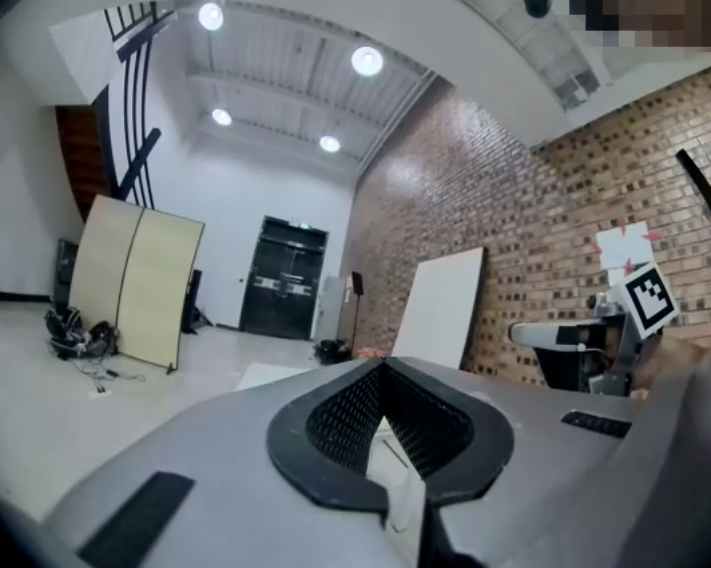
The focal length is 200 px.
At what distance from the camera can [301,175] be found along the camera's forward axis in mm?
5828

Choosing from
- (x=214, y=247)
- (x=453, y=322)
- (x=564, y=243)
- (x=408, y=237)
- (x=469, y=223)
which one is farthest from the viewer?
(x=214, y=247)

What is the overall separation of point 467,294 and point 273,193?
234.96 inches

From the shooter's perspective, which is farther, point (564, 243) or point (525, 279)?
point (525, 279)

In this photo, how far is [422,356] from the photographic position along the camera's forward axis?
1639mm

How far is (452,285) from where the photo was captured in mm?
1624

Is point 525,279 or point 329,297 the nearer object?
point 525,279

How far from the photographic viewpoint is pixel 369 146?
544.6cm

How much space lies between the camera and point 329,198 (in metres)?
6.17

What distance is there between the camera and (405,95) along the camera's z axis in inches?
135.44

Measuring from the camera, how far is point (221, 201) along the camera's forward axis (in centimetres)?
496.3

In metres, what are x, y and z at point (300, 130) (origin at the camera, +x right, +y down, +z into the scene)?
(-1.851, -4.676, 5.166)

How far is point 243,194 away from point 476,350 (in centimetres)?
645.5

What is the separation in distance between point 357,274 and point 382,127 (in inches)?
169.58

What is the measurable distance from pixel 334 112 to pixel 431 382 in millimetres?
6020

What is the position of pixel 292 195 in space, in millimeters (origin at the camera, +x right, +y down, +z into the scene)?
(-1987, -2641, 5731)

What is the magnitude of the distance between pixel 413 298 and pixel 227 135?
713.9 cm

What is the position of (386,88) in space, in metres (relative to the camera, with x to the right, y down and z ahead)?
(0.605, -4.487, 3.375)

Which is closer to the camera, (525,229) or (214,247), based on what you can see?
(525,229)

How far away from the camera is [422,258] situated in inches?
90.17

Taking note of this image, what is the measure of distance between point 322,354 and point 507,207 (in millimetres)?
3801

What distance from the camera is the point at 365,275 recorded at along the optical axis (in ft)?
13.14

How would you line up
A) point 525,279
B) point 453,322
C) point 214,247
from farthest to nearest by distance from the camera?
1. point 214,247
2. point 453,322
3. point 525,279
